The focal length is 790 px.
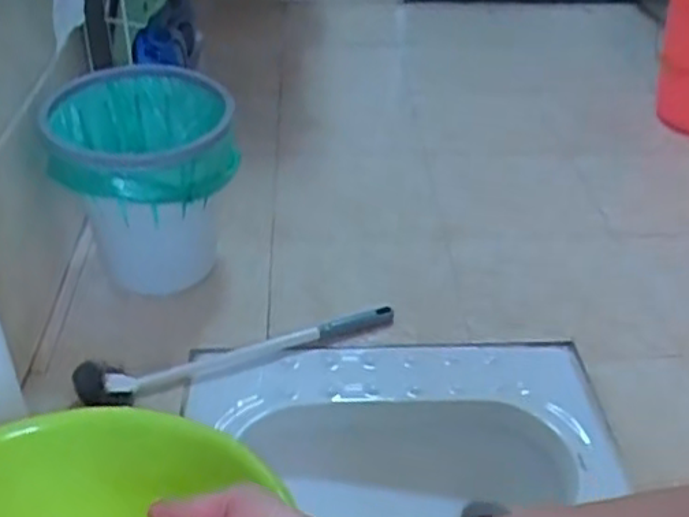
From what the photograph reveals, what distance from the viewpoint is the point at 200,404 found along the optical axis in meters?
1.08

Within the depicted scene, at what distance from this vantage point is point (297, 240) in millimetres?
1474

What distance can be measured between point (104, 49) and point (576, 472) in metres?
0.99

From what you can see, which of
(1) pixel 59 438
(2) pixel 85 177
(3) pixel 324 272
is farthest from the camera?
(3) pixel 324 272

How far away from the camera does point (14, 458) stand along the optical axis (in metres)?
0.58

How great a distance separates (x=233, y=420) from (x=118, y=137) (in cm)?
46.1

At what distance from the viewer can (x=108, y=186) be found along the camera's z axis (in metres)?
1.03

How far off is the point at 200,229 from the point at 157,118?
0.18 meters

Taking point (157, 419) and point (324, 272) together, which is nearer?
point (157, 419)

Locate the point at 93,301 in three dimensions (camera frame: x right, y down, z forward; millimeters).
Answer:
(-359, 62, 1140)

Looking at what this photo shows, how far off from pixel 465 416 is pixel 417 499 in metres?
0.14

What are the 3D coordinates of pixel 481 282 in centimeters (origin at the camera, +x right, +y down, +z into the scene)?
(21.3, 3.7, 122.1)

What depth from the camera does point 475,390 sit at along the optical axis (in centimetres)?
108.2

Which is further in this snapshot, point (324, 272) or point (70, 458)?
point (324, 272)

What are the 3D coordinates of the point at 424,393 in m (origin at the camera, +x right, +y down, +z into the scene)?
(0.110, 0.185, 1.079)

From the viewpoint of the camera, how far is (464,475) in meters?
1.09

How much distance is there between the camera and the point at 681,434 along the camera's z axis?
3.446ft

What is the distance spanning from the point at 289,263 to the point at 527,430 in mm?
583

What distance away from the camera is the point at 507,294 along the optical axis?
1195mm

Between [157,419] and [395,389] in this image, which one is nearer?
[157,419]

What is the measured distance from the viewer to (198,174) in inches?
41.17

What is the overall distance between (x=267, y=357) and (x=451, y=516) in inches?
13.53

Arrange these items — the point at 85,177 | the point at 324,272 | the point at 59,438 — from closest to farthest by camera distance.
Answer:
the point at 59,438 < the point at 85,177 < the point at 324,272
